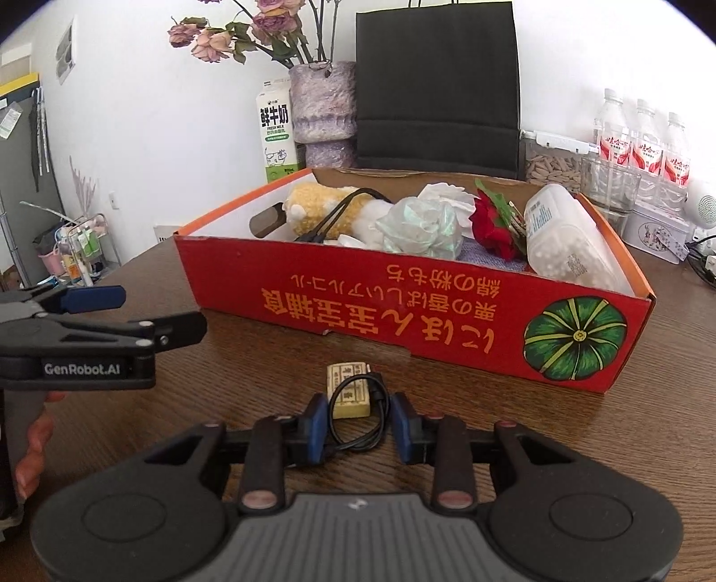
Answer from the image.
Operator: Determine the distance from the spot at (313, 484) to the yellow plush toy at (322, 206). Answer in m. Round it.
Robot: 0.23 m
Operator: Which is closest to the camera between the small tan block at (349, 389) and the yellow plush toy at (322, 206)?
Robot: the small tan block
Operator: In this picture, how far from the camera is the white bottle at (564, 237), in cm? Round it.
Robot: 16 cm
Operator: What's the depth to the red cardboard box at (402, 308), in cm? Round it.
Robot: 19 cm
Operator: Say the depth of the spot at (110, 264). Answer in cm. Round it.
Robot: 151 cm
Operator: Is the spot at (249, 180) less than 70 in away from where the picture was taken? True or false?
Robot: true
